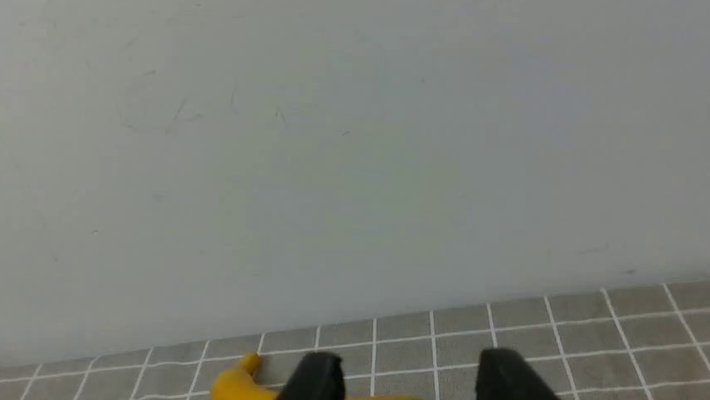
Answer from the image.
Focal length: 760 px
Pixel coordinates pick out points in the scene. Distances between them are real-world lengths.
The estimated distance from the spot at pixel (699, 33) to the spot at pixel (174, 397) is 47.2 centimeters.
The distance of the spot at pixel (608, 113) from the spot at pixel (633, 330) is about 16.6 centimeters.
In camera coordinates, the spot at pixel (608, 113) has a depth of 55.8 centimeters.
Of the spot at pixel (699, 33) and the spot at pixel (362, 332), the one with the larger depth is the spot at pixel (362, 332).
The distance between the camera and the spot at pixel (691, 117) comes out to 55.8 centimeters.
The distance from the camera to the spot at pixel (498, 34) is 53.1 centimeters.
